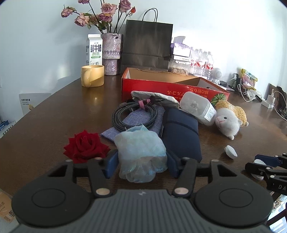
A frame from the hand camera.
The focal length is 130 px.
How much farther the black paper bag at (147, 45) is than the plush sheep at (229, 118) from the camera: 0.388 m.
From the look of it, the spot at (94, 114) is 0.298 m from the camera.
From the viewpoint of this photo, the navy pouch at (181, 133) is 0.200 m away.
The spot at (150, 116) lies at a distance from the spot at (94, 114) of about 0.134 m.
Along the camera's viewing axis, the yellow mug at (92, 76) is 0.454 m out.
The range from the camera to the milk carton at (94, 49) is 0.574 m.
